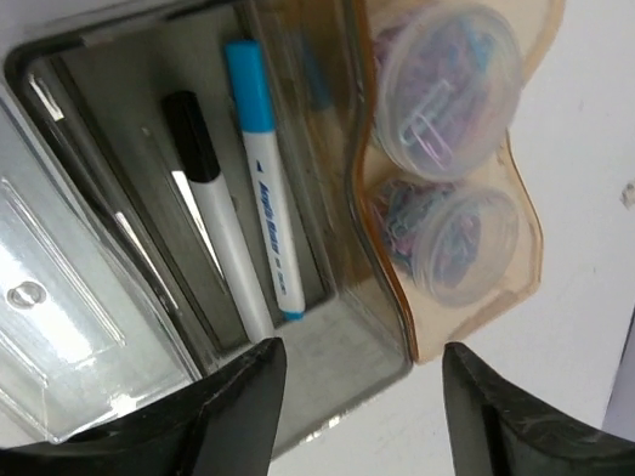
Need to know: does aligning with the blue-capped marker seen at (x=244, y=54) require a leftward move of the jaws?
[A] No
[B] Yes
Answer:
[B] Yes
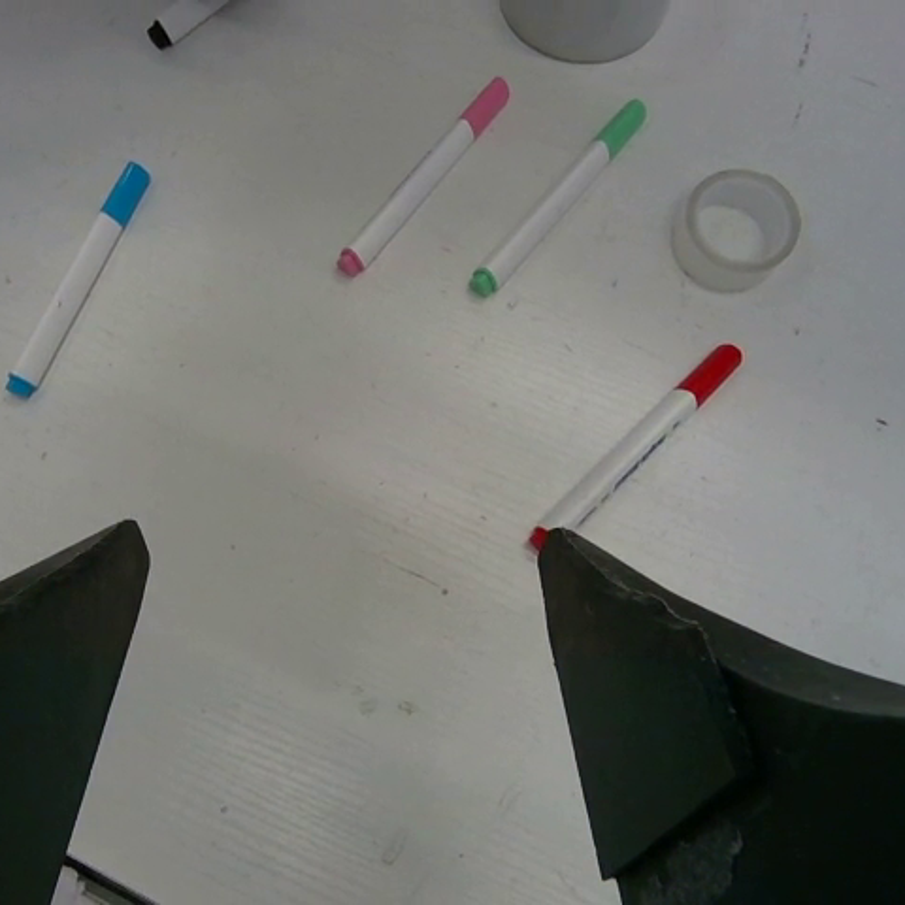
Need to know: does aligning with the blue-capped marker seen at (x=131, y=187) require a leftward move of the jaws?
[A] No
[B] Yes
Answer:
[B] Yes
